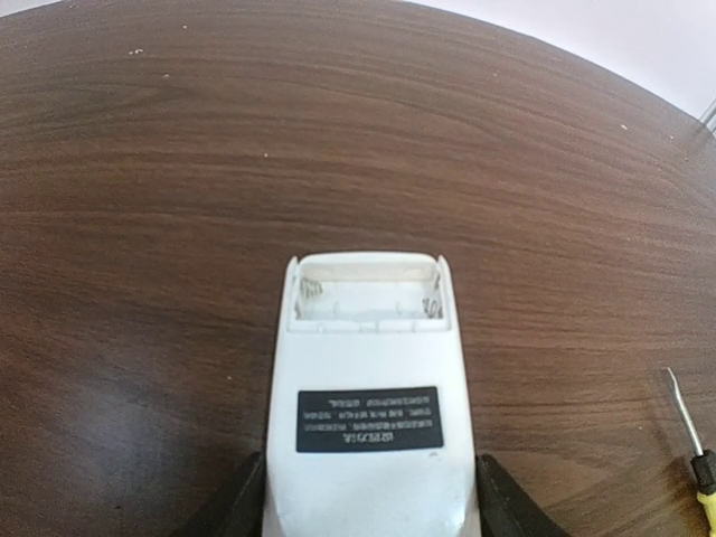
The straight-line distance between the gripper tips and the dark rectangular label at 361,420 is 23 millimetres.
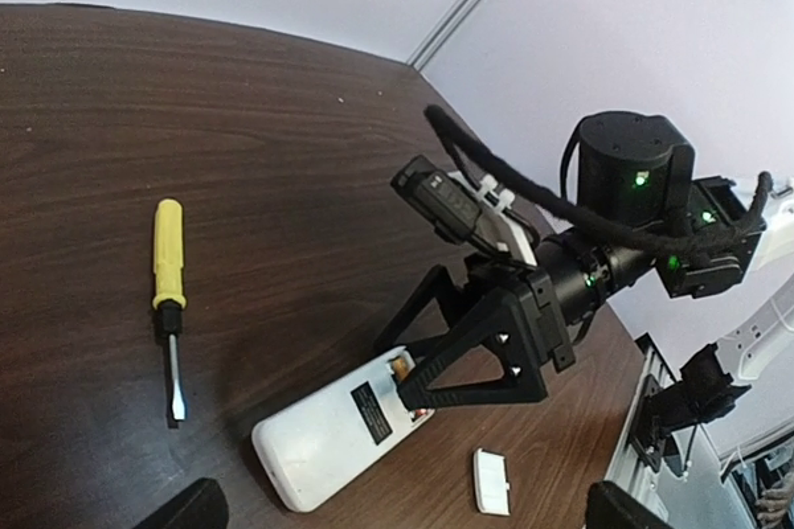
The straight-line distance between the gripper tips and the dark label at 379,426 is 172 millimetres.
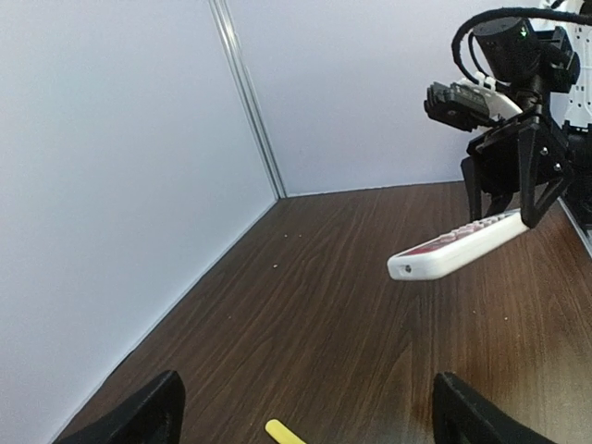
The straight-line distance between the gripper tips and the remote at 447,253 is 118 millimetres.
